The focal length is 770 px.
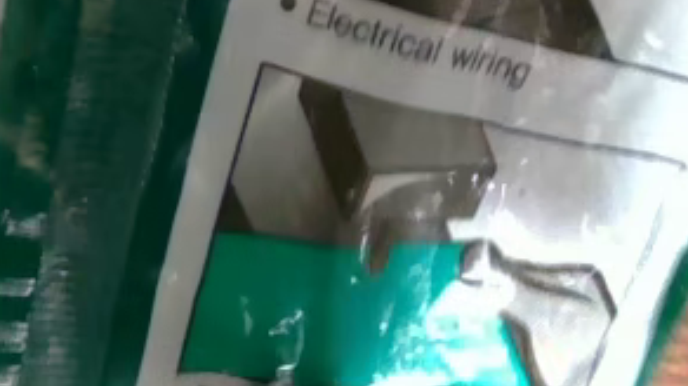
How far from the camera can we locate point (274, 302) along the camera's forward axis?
0.273ft

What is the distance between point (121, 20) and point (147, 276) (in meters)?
0.03

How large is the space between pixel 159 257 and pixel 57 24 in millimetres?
26

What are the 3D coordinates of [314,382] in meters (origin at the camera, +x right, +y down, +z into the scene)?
(-0.004, 0.021, 0.088)

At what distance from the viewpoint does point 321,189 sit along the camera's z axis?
0.08m

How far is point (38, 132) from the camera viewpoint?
7.0 cm

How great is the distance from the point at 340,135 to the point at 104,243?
0.03 meters

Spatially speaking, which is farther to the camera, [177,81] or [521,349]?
[521,349]

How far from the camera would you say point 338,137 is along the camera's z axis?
0.255 ft

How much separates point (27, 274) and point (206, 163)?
0.070ft

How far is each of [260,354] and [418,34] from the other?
0.04 metres

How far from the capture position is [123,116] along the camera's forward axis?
7.2 cm

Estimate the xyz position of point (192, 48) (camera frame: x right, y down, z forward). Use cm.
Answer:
(-1.4, -1.4, 7.1)

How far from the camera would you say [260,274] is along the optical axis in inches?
3.22

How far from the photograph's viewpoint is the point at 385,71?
0.08 m

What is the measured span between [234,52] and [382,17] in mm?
15

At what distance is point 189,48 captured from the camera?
0.07 metres

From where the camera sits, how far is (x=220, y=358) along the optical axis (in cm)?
8.4

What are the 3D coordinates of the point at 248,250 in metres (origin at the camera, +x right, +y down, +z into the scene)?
(-0.010, 0.006, 0.081)
